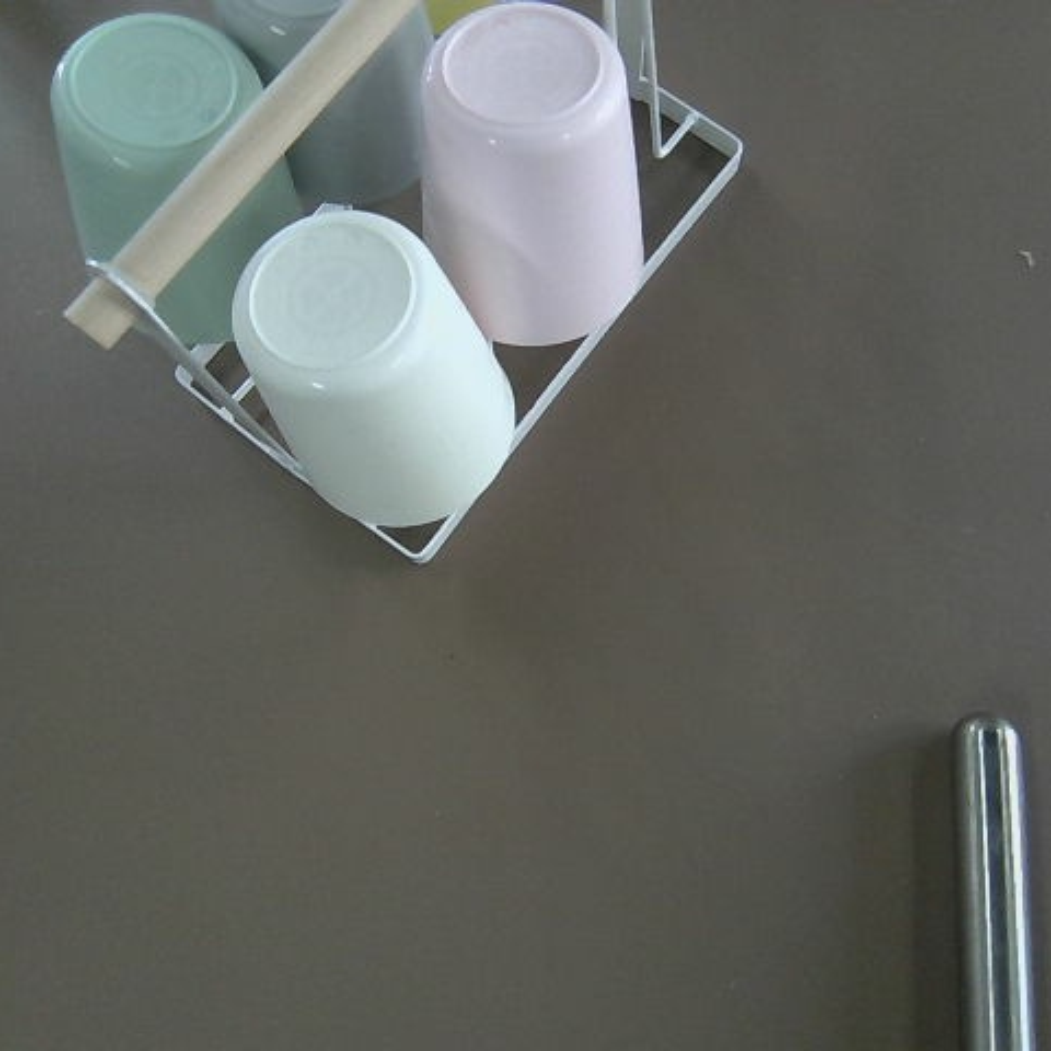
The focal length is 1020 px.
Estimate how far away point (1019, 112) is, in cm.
44.9
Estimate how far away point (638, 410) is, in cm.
42.6
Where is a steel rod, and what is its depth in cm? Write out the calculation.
Pixel: (992, 879)
Endpoints: (959, 885), (1029, 882)
Apparent size = sqrt((1029 - 959)^2 + (885 - 882)^2) = 70 px
Actual size ≈ 2.4 cm
Distance from the camera = focal length * actual size / apparent size = 1020 * 2.4 / 70 = 35.0 cm
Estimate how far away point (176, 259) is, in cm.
26.1
